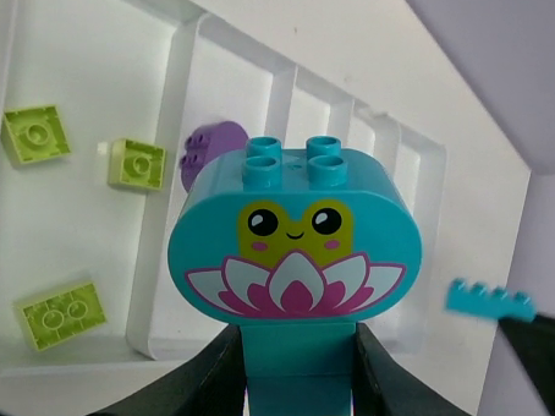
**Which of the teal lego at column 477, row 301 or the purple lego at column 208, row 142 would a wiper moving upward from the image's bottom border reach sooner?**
the teal lego

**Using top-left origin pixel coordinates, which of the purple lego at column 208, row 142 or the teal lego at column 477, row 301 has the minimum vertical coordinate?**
the purple lego

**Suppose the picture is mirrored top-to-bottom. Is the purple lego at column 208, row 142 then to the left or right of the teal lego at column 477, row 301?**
left

